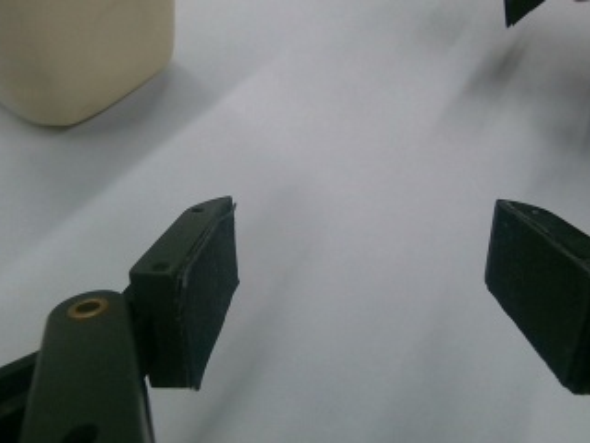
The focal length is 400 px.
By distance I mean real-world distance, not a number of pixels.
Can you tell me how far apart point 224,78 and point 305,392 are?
16.3 centimetres

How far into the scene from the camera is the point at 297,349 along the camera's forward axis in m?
0.16

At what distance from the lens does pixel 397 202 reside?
208 millimetres

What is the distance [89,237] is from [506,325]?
0.19 m

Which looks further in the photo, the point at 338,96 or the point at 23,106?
the point at 338,96

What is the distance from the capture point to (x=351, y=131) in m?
0.22

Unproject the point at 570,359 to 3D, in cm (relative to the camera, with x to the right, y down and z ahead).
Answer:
(5.1, 2.6, 7.1)

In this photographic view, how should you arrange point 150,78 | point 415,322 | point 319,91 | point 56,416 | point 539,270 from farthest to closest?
point 319,91, point 150,78, point 415,322, point 539,270, point 56,416

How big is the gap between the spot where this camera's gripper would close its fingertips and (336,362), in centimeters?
7.8

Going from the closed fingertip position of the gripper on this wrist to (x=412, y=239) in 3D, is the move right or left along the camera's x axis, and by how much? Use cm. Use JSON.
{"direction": "right", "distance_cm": 4.2}

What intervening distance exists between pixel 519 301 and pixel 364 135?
0.15m

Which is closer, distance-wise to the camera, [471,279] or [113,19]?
[113,19]

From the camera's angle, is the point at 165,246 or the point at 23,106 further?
the point at 23,106

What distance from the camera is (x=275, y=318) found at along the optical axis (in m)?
0.17

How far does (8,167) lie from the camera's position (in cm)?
17.2

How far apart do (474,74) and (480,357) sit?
193 millimetres

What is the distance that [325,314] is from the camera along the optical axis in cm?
17.2

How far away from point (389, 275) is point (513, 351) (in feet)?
0.23

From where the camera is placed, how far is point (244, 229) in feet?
0.60

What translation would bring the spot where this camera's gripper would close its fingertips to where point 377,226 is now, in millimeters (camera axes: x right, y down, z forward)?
(23, 0, 87)

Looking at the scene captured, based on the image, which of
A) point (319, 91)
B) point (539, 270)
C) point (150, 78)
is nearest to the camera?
point (539, 270)

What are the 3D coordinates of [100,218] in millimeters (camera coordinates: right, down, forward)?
(-80, -1, 170)

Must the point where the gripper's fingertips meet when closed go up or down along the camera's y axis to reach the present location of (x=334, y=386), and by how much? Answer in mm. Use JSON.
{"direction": "down", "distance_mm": 64}

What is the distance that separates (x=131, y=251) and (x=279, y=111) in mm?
105

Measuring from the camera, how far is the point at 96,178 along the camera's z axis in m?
0.18

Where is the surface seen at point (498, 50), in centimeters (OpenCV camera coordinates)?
(15.3, -12.9, 29.0)

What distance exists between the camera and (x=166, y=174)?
186 mm
